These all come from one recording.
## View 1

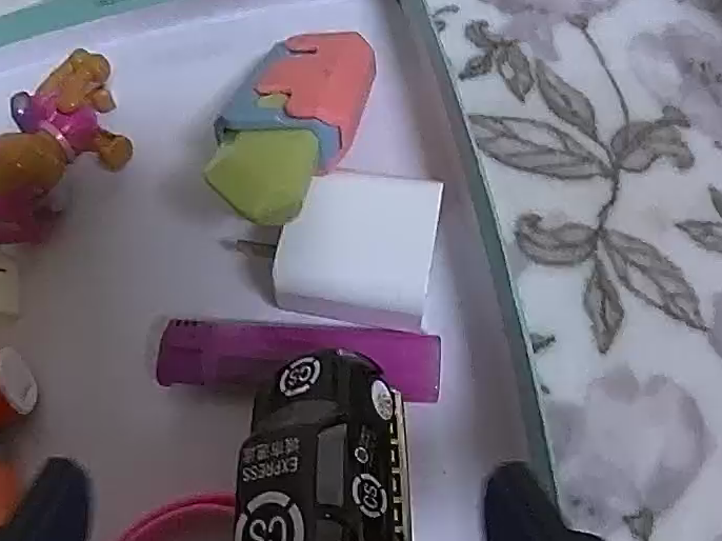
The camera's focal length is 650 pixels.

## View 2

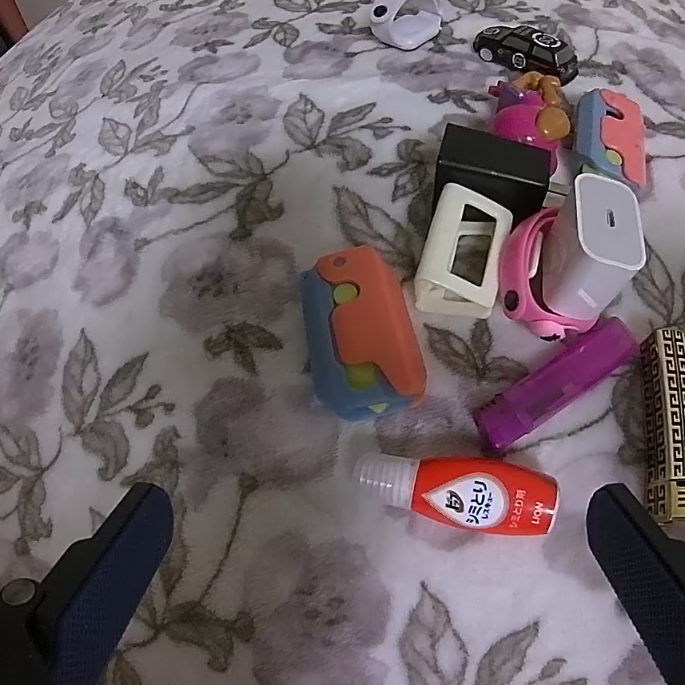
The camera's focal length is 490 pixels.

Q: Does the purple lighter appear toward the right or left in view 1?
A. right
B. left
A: B
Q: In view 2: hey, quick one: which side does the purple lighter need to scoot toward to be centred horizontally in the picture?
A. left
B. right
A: A
